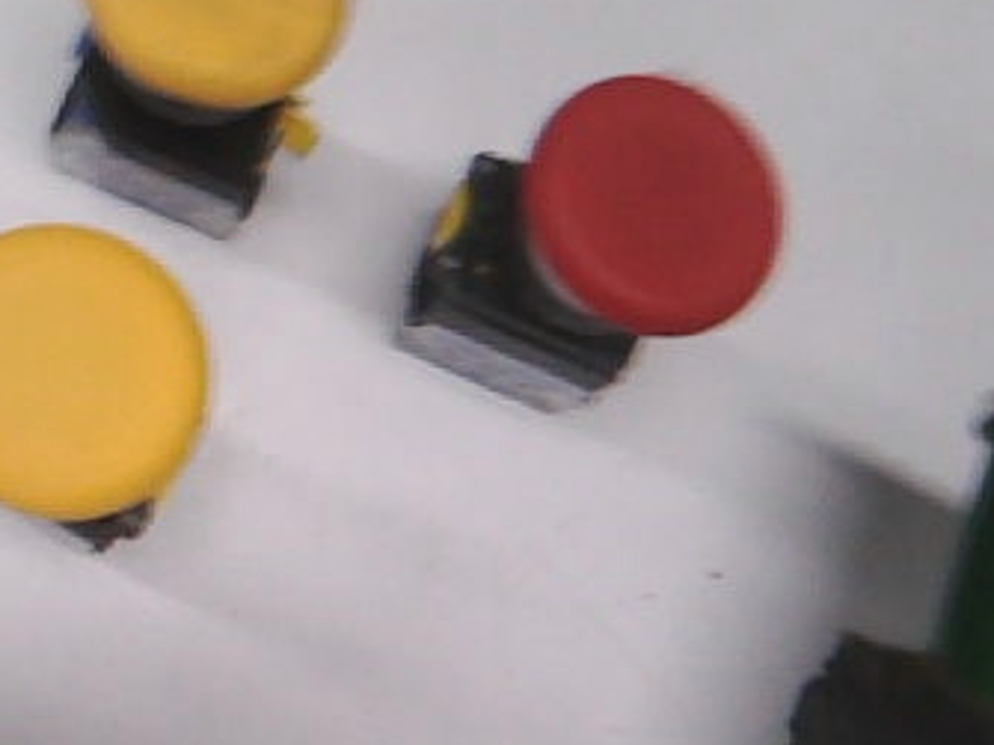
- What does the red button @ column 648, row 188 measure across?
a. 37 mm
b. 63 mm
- a
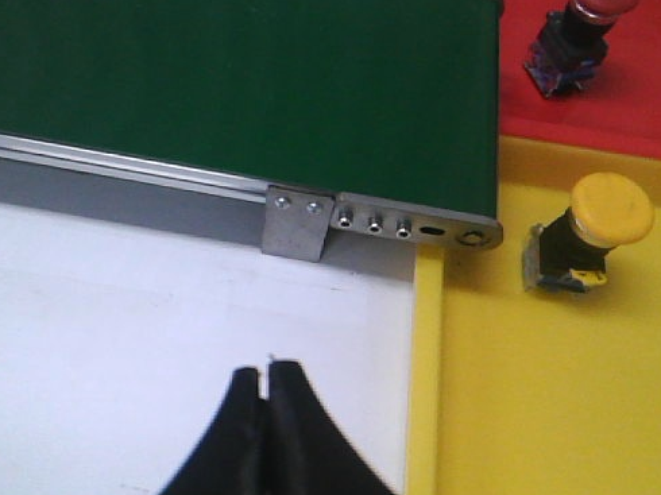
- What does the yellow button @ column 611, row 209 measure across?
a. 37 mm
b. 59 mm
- a
